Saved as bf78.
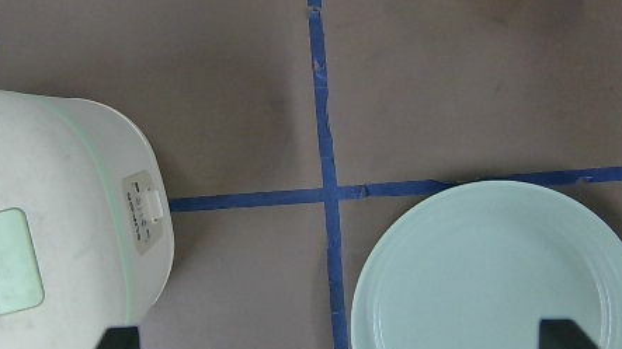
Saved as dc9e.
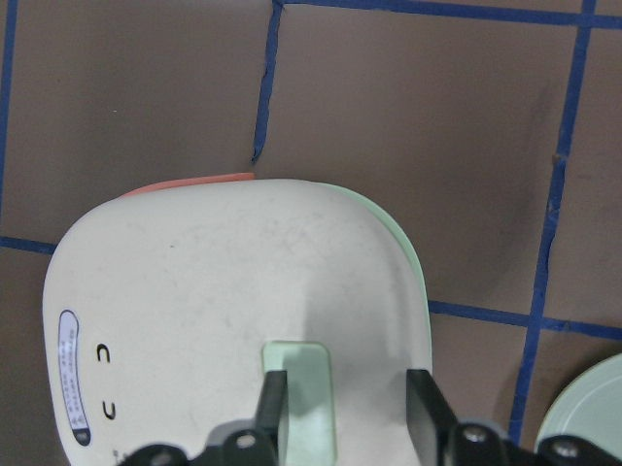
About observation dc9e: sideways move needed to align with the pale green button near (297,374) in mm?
left by 18

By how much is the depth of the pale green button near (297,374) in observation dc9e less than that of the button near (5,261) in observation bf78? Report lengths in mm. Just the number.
124

